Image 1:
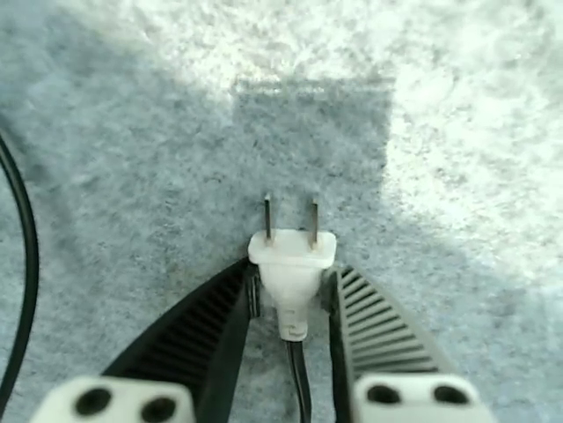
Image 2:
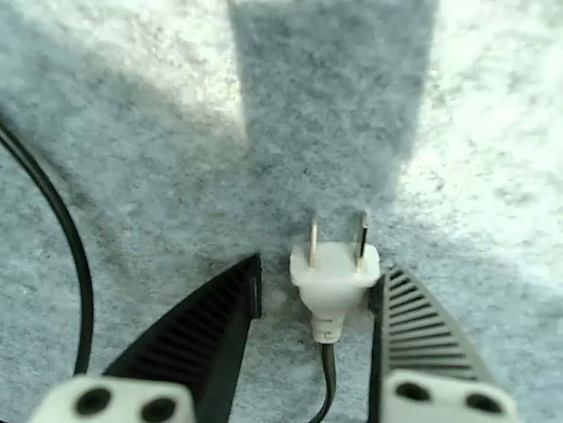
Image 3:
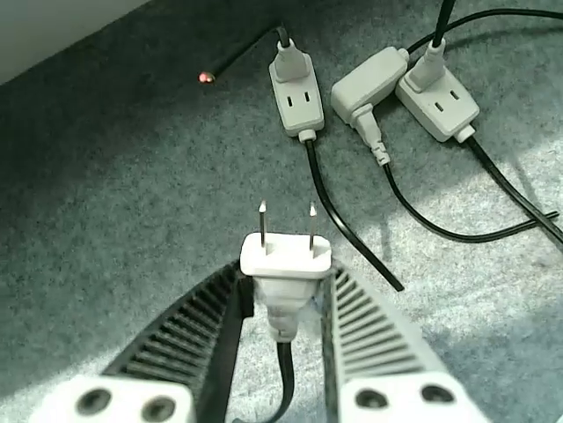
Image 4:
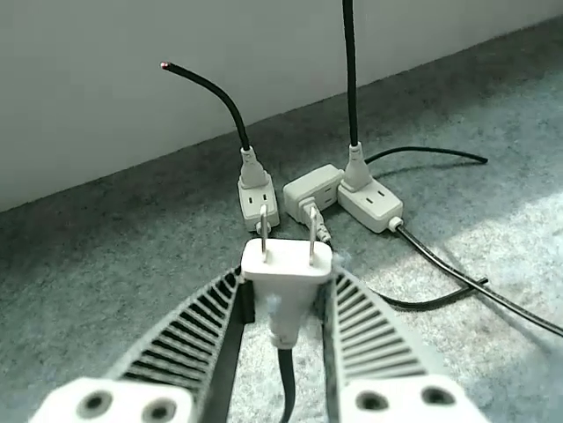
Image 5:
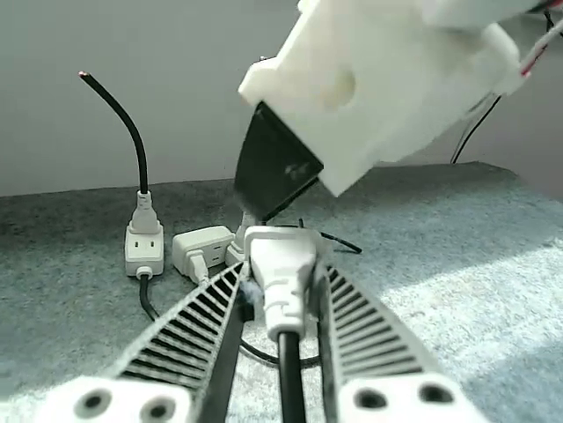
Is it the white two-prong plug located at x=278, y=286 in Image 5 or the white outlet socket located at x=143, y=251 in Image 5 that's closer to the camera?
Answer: white two-prong plug
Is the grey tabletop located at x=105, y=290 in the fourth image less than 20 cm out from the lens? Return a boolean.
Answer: false
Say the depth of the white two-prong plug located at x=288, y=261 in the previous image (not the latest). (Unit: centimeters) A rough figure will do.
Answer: 12
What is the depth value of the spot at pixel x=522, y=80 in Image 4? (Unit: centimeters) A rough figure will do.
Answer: 42
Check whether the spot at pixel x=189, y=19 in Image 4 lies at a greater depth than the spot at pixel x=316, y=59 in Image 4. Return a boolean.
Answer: false
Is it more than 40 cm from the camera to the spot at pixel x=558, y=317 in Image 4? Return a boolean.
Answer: false
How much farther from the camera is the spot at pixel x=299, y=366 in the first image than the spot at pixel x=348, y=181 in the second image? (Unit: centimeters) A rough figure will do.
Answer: 4
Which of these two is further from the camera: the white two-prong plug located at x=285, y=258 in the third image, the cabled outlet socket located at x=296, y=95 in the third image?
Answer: cabled outlet socket
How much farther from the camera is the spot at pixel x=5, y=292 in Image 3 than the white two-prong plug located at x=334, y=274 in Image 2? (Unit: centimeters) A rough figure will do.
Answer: 18
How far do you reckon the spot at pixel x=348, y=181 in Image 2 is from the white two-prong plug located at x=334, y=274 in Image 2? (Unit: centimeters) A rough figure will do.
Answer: 3
